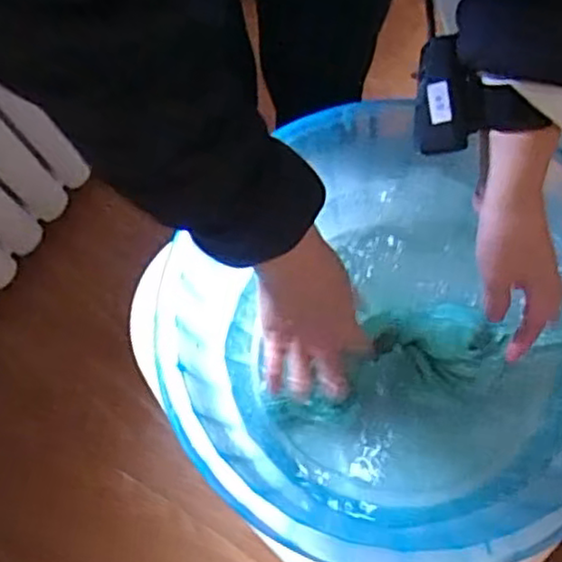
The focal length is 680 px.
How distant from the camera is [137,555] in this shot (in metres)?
0.97

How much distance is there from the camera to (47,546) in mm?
993

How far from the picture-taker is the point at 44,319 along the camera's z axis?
44.23 inches

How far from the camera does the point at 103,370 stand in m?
1.10

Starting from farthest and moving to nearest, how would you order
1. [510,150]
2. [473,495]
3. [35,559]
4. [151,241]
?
[151,241] → [35,559] → [473,495] → [510,150]

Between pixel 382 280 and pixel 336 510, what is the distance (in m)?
0.19

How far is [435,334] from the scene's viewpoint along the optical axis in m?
0.54

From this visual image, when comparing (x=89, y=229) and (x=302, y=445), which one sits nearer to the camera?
(x=302, y=445)

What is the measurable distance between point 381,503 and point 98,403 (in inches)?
27.00

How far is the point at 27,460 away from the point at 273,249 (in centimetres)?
78.0

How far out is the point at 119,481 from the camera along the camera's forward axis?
1.03 meters

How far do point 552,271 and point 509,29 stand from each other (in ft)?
0.53

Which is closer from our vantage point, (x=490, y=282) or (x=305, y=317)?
(x=490, y=282)

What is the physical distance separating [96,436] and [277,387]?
626 millimetres

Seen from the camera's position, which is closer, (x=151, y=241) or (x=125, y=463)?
(x=125, y=463)

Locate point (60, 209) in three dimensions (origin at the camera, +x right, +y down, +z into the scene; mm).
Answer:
(-361, -116, 1162)

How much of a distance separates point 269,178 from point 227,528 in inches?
27.93

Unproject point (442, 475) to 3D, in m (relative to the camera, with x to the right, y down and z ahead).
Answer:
(0.125, 0.150, 0.506)

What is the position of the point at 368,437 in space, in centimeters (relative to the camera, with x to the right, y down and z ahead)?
(6.9, 12.4, 52.6)

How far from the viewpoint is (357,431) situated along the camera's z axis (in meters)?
0.53

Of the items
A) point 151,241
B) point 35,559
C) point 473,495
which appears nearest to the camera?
point 473,495

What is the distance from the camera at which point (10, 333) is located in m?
1.11

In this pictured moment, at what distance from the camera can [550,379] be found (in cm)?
51.4
